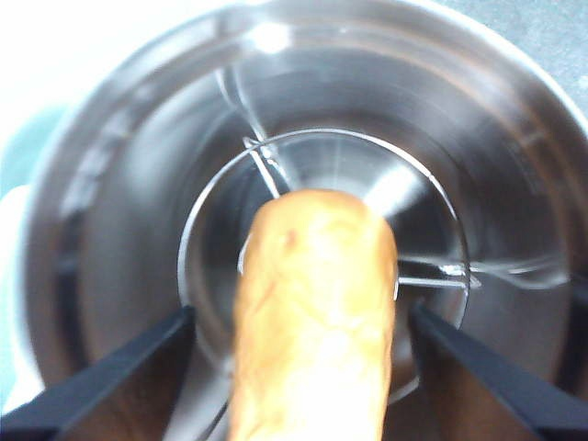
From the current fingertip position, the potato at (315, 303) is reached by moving 3 mm right, 11 mm up and 9 mm back.
